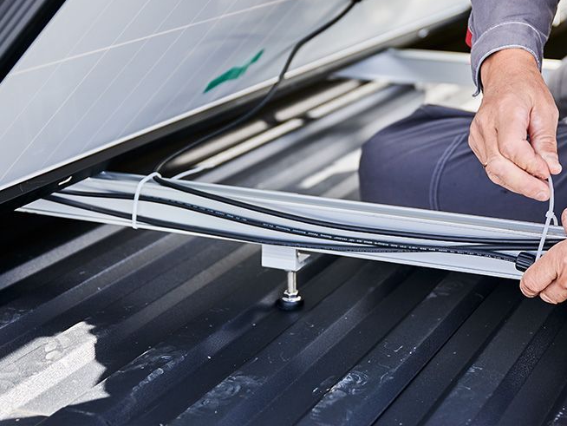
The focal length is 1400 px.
Estimate depth: the black cable located at (316, 221). [meters] Number only.
1.73
Can you estimate how far the white zip tie located at (549, 219) is from the electrical cable bundle located at (305, 220), in meters? Number only.
0.33
